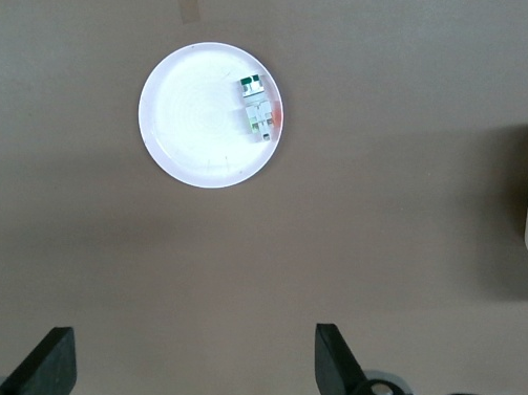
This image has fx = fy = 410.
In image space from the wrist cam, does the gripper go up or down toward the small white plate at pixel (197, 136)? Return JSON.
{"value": "up"}
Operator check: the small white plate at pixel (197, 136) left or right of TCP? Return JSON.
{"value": "left"}
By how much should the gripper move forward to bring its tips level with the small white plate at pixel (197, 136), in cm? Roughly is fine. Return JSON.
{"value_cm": 38}
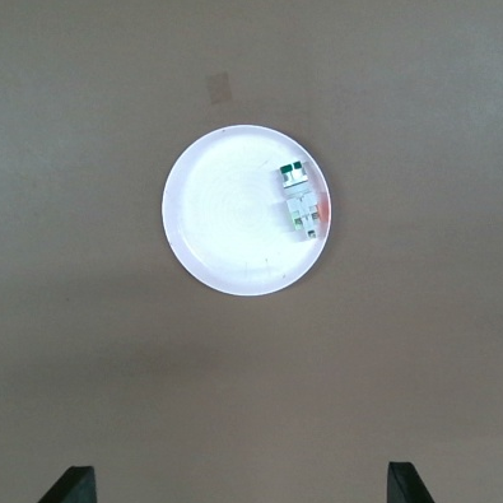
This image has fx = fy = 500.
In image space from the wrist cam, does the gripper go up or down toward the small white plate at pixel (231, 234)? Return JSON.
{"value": "up"}
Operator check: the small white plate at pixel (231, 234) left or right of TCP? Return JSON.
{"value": "left"}
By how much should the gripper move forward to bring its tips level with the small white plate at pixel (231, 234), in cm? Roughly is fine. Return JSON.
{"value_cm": 40}
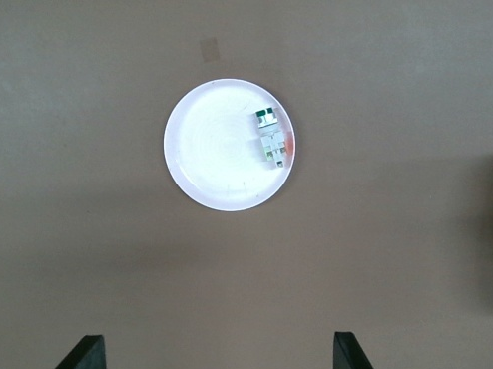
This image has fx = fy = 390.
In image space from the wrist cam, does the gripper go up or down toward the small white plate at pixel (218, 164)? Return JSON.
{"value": "up"}
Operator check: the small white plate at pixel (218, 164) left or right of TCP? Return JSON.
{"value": "left"}
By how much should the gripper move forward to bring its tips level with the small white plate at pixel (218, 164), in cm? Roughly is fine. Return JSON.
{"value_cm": 40}
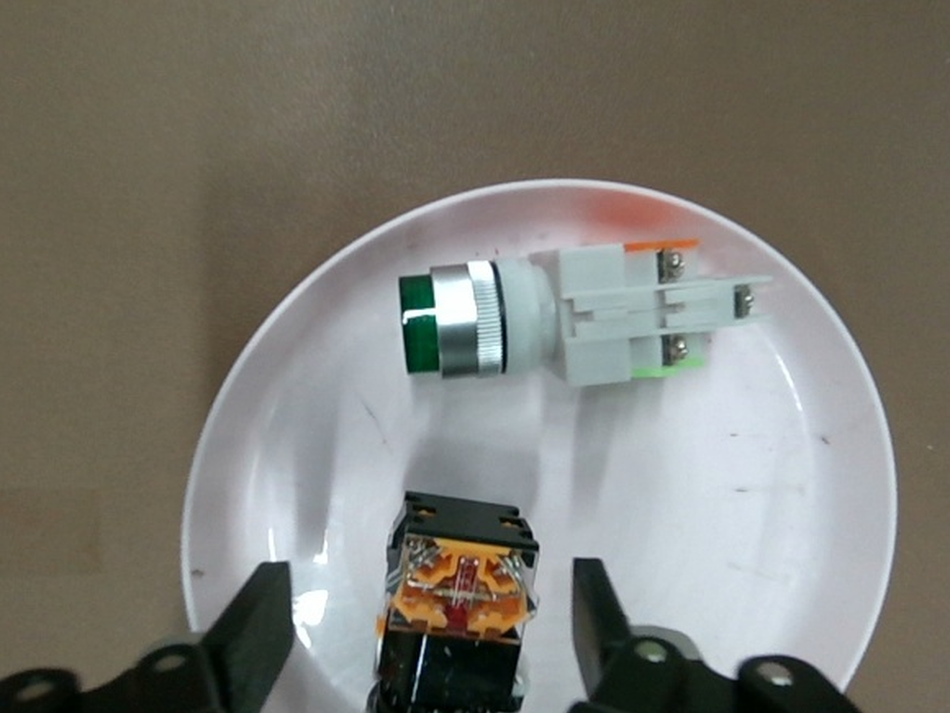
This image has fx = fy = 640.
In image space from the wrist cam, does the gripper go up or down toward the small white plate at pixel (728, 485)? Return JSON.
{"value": "up"}
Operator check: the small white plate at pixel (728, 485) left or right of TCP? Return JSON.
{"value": "right"}
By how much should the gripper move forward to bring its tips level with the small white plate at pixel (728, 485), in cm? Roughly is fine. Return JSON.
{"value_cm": 2}
